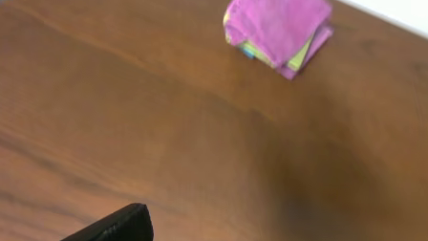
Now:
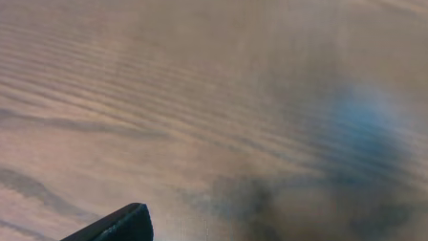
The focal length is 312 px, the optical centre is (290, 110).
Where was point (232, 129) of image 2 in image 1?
[221, 213]
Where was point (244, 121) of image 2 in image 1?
[228, 209]
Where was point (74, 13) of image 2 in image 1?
[137, 121]
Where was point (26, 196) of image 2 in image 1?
hidden
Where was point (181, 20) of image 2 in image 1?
[201, 135]
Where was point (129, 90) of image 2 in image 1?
[166, 180]
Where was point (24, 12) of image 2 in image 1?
[107, 116]
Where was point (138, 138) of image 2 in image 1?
[168, 211]
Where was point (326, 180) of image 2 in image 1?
out of view
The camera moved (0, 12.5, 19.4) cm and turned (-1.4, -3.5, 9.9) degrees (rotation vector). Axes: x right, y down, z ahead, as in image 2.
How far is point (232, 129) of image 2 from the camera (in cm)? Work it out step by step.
Same point in image 1: (221, 213)
Lens distortion: small
With the camera's turn undone = (221, 213) rotated by (1.4, 3.5, -9.9) degrees = (259, 212)
Shift in y = 212 - 129 = 83 px
Pixels from centre = 212 - 110 = 102 px
Depth = (focal length * move down - pixels from centre * move ahead) / shift = (312 * 12.5 - 102 * 19.4) / 83 = (3900 - 1978.8) / 83 = 1921.2 / 83 = 23.1 cm
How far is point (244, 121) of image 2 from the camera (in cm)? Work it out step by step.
Same point in image 1: (228, 209)
Lens distortion: small
With the camera's turn undone = (228, 209) rotated by (1.4, 3.5, -9.9) degrees = (265, 207)
Shift in y = 207 - 121 = 86 px
Pixels from centre = 207 - 110 = 97 px
Depth = (focal length * move down - pixels from centre * move ahead) / shift = (312 * 12.5 - 97 * 19.4) / 86 = (3900 - 1881.8) / 86 = 2018.2 / 86 = 23.5 cm
